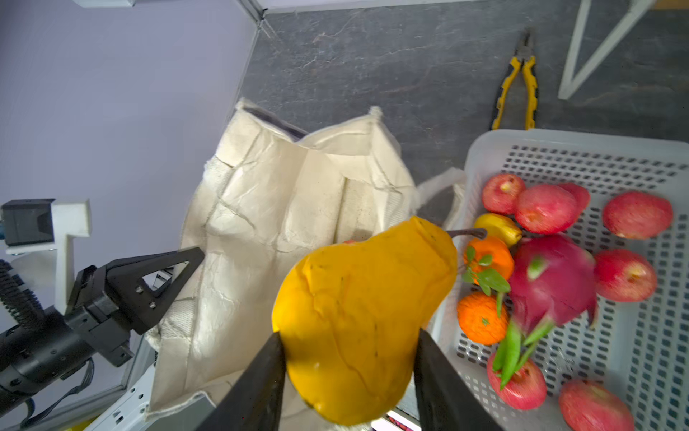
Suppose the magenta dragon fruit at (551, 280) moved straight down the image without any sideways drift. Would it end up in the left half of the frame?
no
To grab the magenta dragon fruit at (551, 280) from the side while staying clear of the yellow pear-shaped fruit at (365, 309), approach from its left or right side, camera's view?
right
